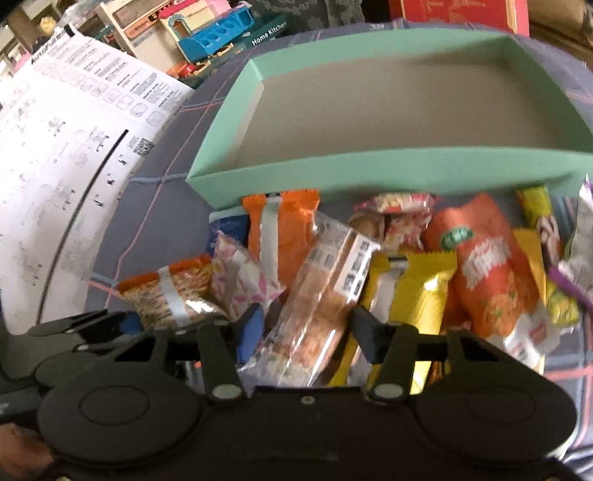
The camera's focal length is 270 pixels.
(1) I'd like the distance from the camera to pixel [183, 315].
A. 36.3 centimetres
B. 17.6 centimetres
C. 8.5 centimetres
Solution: B
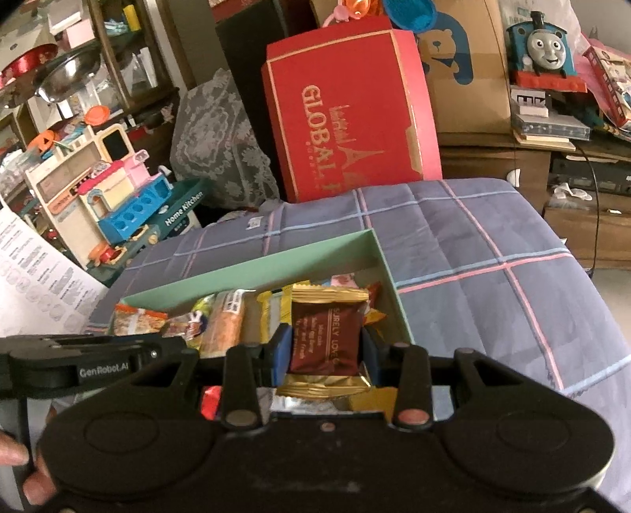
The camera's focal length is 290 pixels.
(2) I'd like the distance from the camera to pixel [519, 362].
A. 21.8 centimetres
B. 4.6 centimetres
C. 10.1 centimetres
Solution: A
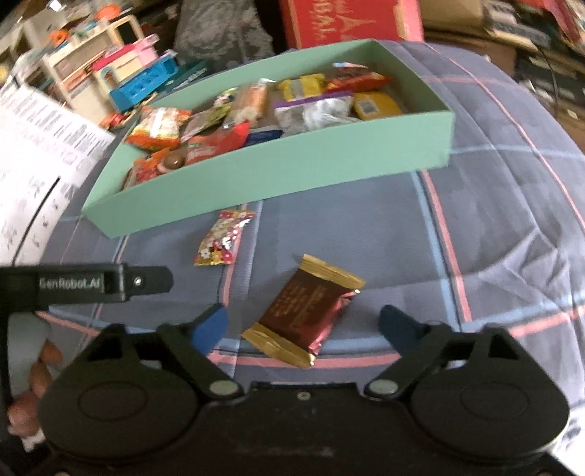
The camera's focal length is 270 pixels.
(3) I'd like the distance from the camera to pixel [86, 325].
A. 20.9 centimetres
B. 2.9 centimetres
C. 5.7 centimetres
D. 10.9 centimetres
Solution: A
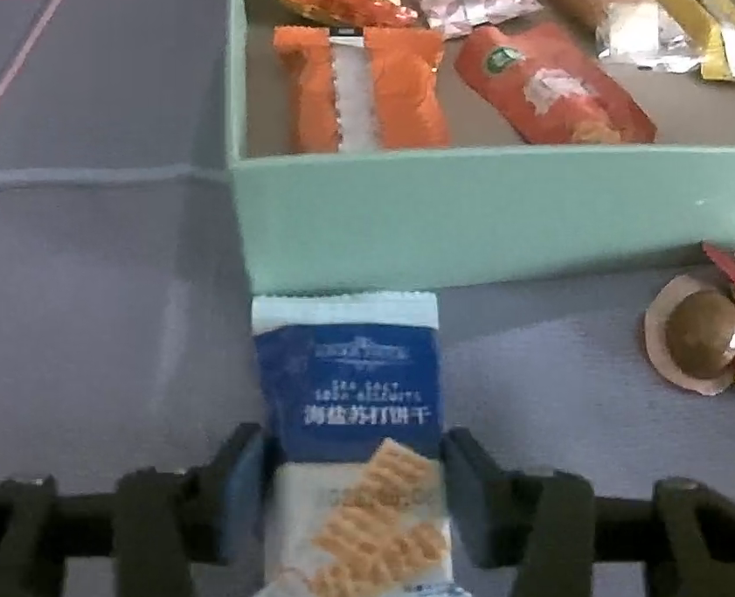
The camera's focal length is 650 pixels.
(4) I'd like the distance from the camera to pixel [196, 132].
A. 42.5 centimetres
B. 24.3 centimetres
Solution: B
